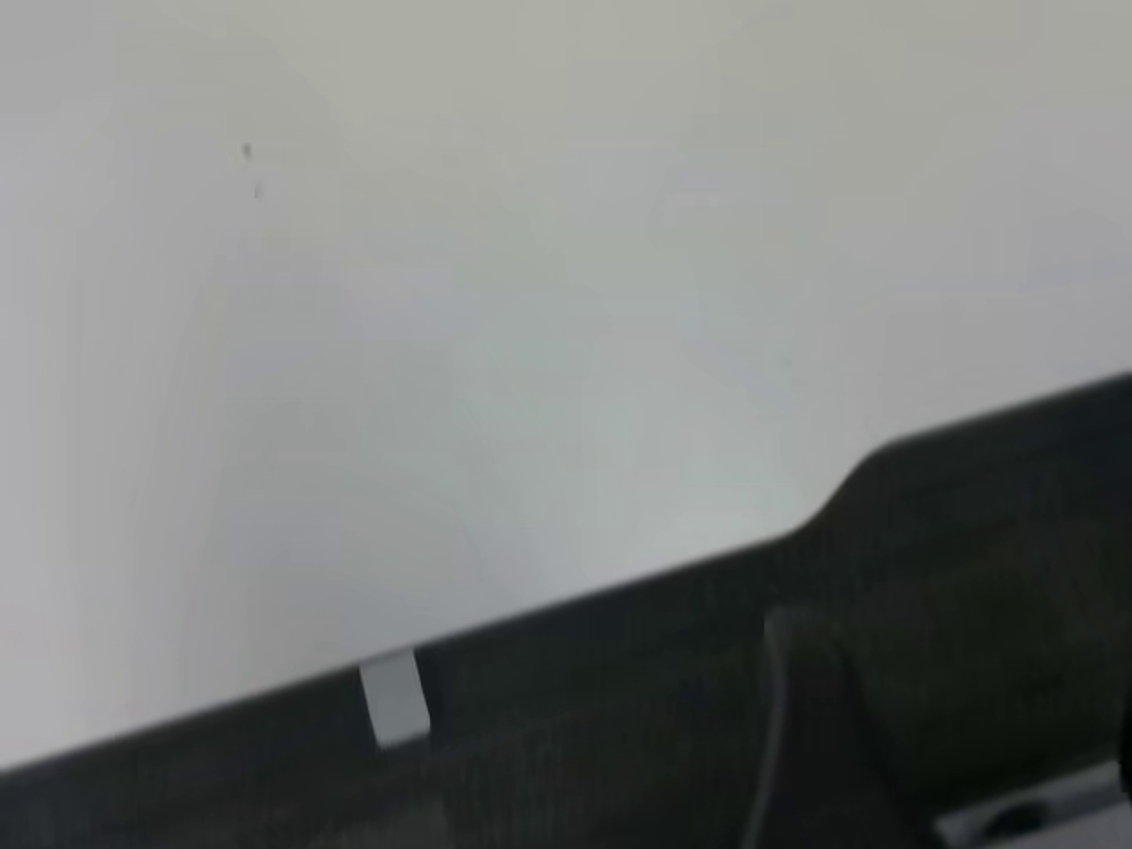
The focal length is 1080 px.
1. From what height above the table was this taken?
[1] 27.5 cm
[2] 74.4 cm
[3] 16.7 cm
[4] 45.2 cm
4
